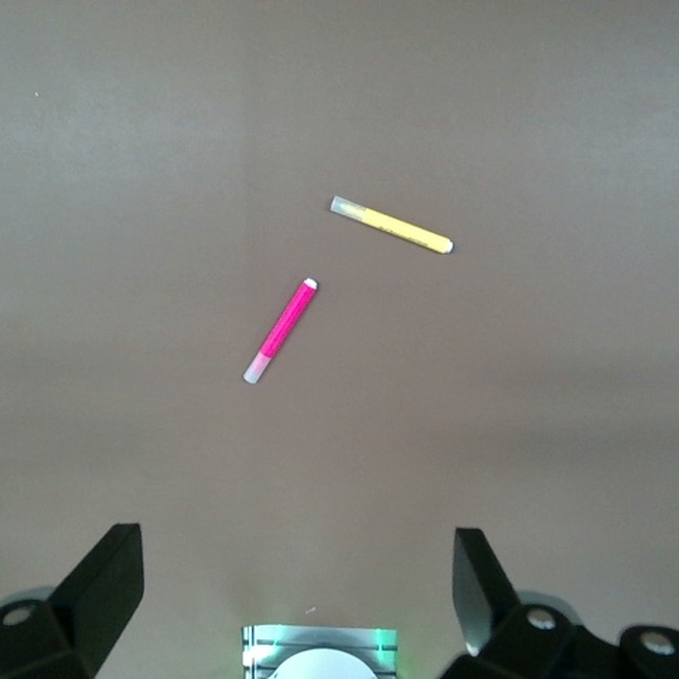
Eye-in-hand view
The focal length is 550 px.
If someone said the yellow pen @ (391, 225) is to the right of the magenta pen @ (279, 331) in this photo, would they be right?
yes
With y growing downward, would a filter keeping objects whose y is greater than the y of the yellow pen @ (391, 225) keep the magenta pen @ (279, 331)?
yes
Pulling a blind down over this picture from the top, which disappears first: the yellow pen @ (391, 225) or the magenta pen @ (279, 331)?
the yellow pen
